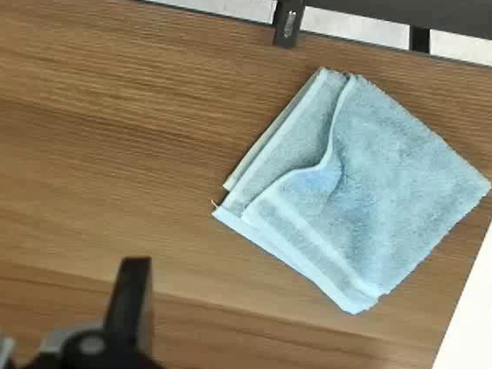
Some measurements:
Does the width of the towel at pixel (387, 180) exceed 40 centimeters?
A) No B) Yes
A
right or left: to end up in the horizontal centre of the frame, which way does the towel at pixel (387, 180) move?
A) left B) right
A
